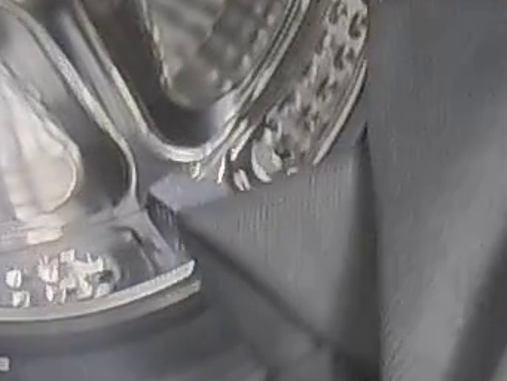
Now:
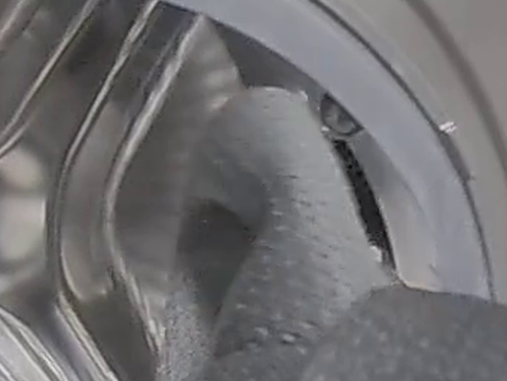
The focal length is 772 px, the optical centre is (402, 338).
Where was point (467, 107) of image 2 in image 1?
out of view
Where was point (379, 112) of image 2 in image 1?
out of view
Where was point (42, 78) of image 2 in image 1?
out of view
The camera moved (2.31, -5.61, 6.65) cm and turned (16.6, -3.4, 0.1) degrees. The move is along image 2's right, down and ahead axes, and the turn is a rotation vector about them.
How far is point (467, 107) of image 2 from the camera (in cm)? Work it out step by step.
Same point in image 1: out of view, so can't triangulate
Depth by eye: about 24.2 cm
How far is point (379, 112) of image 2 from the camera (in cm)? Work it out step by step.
Same point in image 1: out of view, so can't triangulate
Depth by eye: about 21.8 cm
